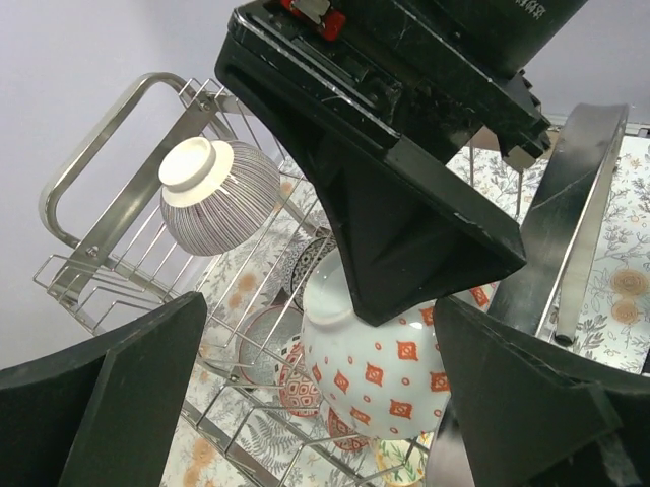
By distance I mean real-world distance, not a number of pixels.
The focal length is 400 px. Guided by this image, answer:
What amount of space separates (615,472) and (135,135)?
731 mm

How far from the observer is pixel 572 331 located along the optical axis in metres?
0.457

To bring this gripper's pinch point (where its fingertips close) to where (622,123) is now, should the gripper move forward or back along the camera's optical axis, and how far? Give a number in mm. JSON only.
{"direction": "forward", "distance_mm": 19}

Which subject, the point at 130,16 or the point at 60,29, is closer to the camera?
the point at 60,29

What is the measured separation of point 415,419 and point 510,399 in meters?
0.103

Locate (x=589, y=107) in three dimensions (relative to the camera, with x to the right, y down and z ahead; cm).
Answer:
(12.1, -6.6, 18.1)

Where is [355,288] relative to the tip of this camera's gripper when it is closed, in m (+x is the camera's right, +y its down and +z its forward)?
(0.015, -0.003, 0.011)

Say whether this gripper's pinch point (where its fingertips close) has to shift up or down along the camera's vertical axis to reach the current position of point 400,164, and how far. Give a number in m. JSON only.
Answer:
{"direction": "up", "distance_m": 0.041}

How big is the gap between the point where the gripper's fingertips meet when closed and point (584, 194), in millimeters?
112

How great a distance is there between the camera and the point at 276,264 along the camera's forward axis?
0.744m

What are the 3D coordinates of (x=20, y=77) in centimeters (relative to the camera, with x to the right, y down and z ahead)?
(-40.5, -22.7, 51.5)

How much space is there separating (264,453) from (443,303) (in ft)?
1.775

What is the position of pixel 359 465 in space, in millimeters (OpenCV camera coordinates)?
(42, 288, 521)

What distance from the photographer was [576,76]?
2.074 ft

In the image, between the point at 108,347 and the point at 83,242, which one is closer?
the point at 108,347

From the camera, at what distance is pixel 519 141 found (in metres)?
0.124

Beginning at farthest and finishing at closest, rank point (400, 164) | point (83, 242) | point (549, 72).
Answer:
point (549, 72), point (83, 242), point (400, 164)

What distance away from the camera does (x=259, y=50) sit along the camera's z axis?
0.095m

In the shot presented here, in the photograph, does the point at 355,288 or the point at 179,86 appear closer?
the point at 355,288

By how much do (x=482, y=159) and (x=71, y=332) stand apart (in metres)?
0.765

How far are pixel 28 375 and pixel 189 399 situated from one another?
2.221 ft

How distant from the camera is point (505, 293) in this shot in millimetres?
146

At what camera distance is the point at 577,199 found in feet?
0.501

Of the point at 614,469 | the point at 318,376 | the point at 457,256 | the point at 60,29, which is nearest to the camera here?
the point at 614,469

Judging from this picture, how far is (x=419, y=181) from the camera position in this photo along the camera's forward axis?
107mm

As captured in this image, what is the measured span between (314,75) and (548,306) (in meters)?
0.110

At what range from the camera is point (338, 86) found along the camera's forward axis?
3.87 inches
